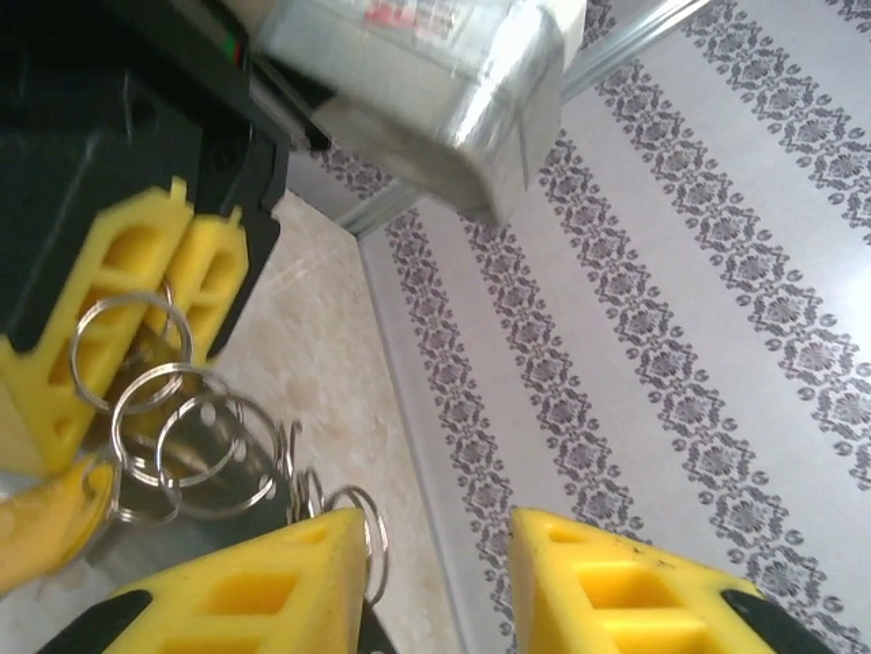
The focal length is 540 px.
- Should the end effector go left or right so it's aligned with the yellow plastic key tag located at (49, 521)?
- Should be left.
